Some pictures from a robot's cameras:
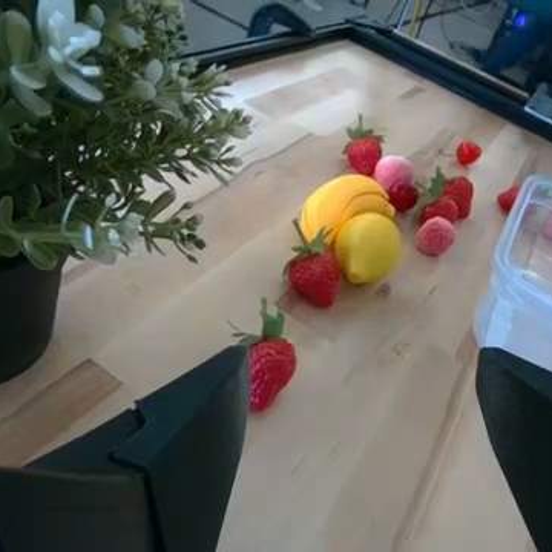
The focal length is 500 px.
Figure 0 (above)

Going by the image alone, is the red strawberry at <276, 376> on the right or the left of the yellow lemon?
left
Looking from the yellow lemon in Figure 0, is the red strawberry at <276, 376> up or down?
down
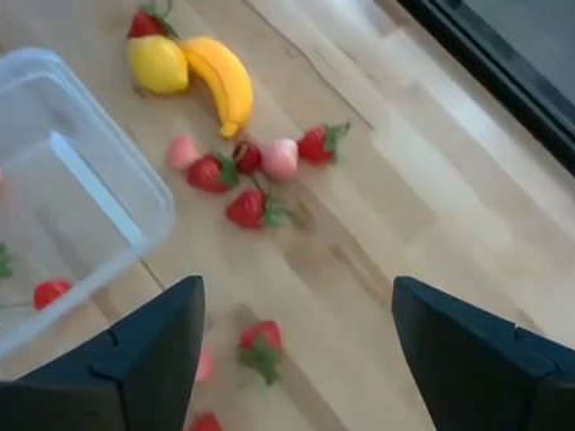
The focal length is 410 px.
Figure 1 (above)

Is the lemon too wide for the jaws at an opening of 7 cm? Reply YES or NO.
NO
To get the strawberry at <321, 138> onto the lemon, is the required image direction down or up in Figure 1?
up
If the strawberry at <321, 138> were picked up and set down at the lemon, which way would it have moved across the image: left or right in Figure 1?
left
